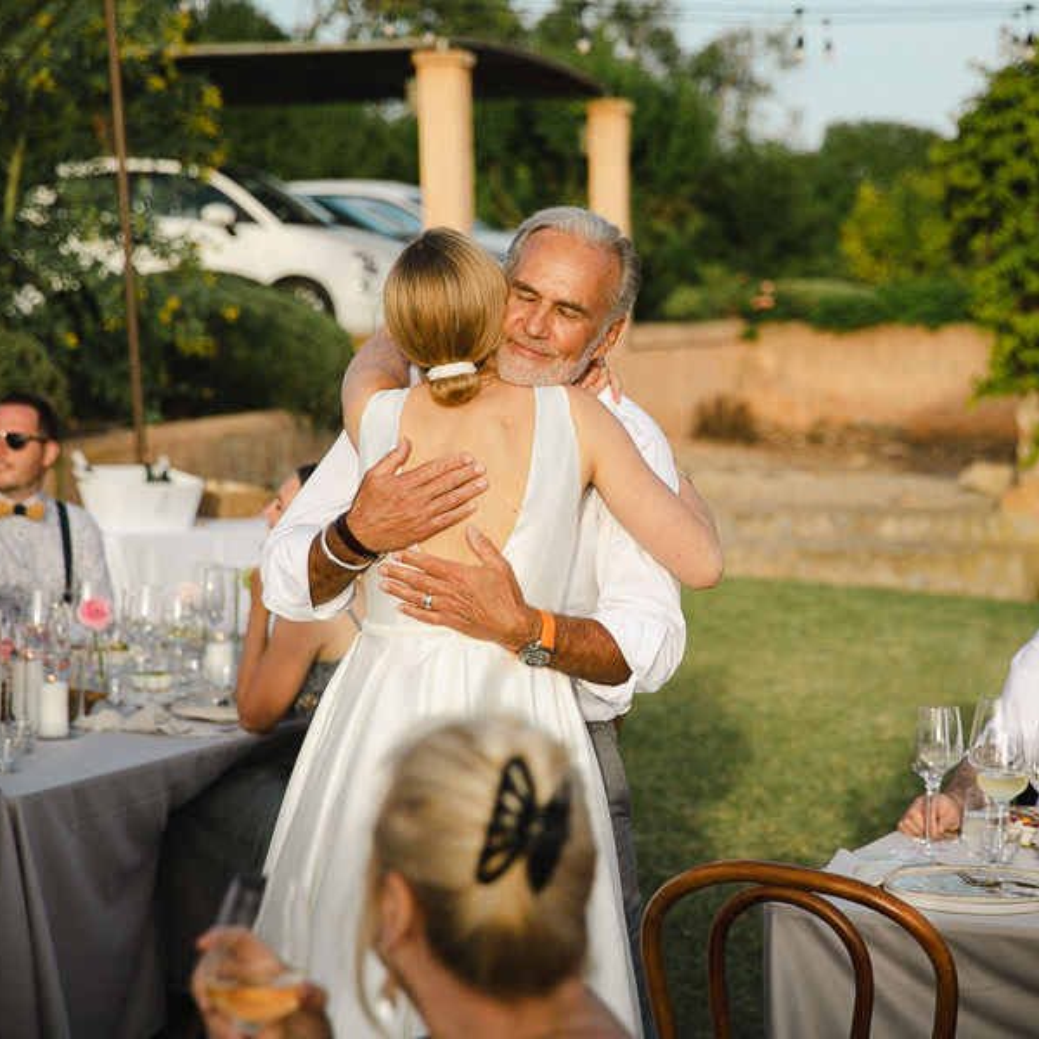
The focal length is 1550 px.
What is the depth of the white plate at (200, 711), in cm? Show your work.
Opposite edges: (171, 707), (238, 716)
Actual size ~ 18.8 cm
Size in pixels = sqrt((238 - 171)**2 + (716 - 707)**2) = 68 px
Depth = focal length * actual size / size in pixels = 1550 * 18.8 / 68 = 428.5 cm
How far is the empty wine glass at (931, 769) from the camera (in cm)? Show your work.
Opposite edges: (941, 705), (929, 857)
Actual size ~ 30.4 cm
Size in pixels = sqrt((941 - 929)**2 + (857 - 705)**2) = 152 px
Depth = focal length * actual size / size in pixels = 1550 * 30.4 / 152 = 310.0 cm
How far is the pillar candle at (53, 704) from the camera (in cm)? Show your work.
Opposite edges: (51, 676), (51, 739)
Actual size ~ 16.4 cm
Size in pixels = 739 - 676 = 63 px
Depth = focal length * actual size / size in pixels = 1550 * 16.4 / 63 = 403.5 cm
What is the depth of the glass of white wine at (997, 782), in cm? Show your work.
Opposite edges: (988, 699), (1007, 861)
Actual size ~ 32.1 cm
Size in pixels = sqrt((1007 - 988)**2 + (861 - 699)**2) = 163 px
Depth = focal length * actual size / size in pixels = 1550 * 32.1 / 163 = 305.2 cm
